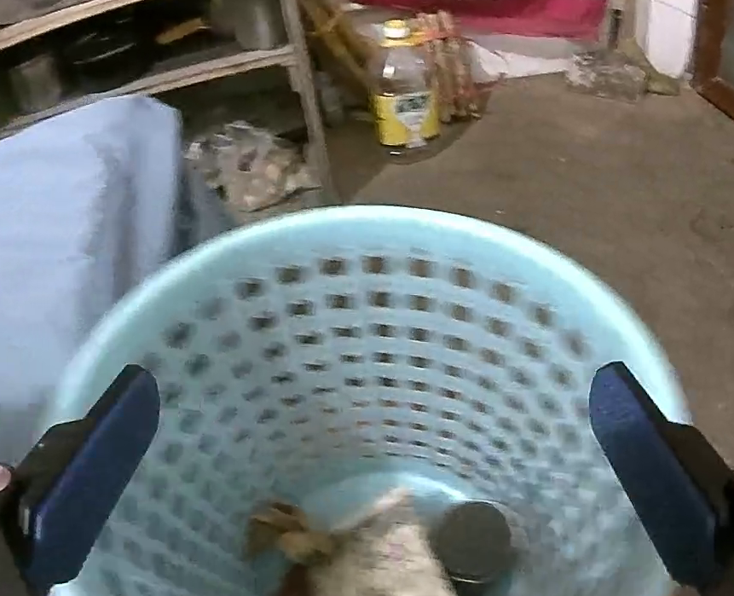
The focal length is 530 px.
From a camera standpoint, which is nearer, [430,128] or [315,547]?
[315,547]

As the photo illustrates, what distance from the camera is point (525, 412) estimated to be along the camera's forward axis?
0.943 ft

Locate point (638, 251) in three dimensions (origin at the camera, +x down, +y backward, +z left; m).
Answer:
(-0.077, -0.940, -0.536)

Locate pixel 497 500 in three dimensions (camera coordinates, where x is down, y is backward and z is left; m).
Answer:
(0.146, -0.346, -0.091)

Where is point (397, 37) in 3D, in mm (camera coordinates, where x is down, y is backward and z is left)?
(-579, -1077, -69)

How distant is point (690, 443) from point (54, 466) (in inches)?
4.16

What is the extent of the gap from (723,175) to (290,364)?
1.233 meters

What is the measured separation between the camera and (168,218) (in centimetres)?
39.2

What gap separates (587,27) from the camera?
134.4 centimetres

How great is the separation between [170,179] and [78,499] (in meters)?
0.400

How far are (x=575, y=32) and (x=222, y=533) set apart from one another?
1.584m

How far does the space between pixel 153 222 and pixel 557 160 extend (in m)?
1.051

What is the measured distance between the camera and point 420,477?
0.398m

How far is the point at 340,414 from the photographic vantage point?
0.361 meters

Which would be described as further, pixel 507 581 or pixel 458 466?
pixel 458 466

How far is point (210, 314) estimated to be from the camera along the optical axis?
270 mm

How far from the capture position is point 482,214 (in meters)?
1.082

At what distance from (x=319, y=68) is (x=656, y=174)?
0.882m

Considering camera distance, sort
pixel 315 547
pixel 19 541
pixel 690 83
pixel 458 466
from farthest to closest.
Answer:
pixel 690 83, pixel 458 466, pixel 315 547, pixel 19 541

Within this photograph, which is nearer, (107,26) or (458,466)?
(458,466)

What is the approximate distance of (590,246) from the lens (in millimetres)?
972

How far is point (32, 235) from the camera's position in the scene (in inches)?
13.28

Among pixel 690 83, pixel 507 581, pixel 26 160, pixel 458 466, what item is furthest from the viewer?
pixel 690 83
